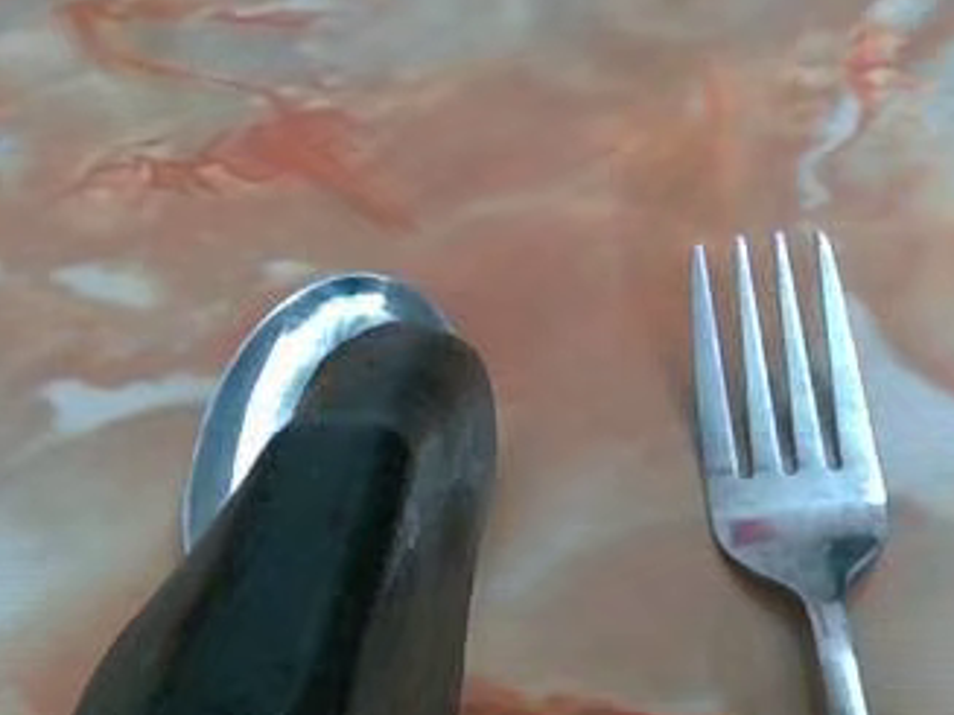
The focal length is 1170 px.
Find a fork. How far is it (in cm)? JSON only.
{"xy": [797, 515], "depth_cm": 15.7}
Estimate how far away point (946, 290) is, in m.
0.18
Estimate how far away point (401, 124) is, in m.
0.23
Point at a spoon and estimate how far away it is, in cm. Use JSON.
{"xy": [325, 313], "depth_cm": 16.4}
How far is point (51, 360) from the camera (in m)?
0.20
